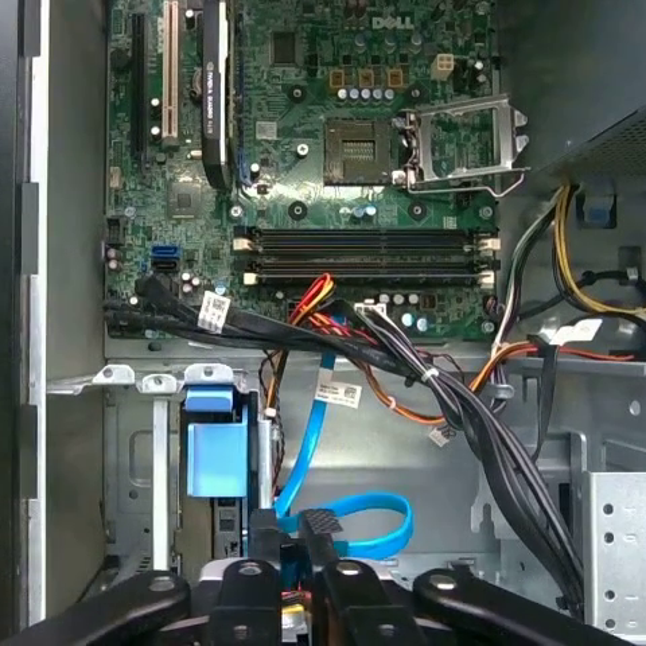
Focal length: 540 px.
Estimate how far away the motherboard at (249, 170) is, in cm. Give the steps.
Actual span ~ 21.8 cm
Edges: (108, 170), (456, 170)
Span in pixels = 456 - 108 = 348 px
Distance = focal length * actual span / span in pixels = 540 * 21.8 / 348 = 33.8 cm
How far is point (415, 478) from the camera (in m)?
0.348
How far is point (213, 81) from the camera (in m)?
0.267
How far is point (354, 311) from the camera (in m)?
0.286
